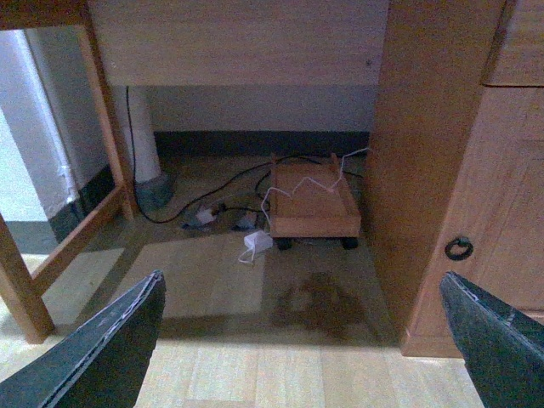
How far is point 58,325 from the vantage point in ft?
2.373

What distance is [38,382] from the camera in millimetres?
61

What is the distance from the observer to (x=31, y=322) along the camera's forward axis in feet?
2.280

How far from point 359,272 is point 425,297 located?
30.5cm

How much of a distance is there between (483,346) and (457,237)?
1.580 ft

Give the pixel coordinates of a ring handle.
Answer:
(459,246)

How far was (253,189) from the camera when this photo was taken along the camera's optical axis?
130.6cm

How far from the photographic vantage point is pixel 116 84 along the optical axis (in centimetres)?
91.0

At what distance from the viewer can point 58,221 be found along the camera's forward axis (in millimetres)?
968

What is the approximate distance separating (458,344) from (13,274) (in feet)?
2.534

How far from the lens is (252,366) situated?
0.667m

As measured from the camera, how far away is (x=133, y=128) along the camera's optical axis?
1056 mm

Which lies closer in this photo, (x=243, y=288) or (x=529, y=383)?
(x=529, y=383)

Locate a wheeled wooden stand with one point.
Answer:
(314,205)

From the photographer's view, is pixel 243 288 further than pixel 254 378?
Yes

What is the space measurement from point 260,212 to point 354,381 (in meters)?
0.632

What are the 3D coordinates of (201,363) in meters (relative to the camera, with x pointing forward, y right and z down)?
(0.674, -0.141, 0.311)

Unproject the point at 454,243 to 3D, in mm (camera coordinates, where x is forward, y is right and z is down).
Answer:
(510, 276, 54)

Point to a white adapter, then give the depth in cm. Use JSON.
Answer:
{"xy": [257, 242], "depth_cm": 97.9}
